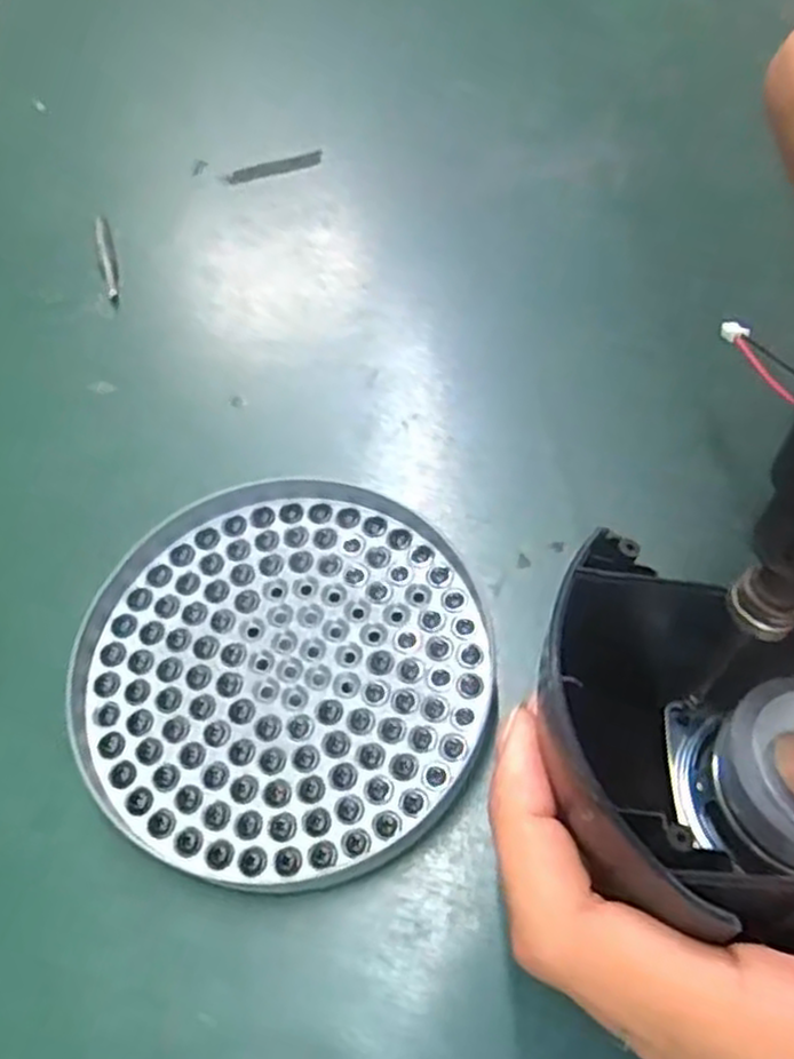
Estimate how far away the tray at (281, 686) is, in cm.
25.0
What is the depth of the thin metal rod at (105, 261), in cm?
33.7
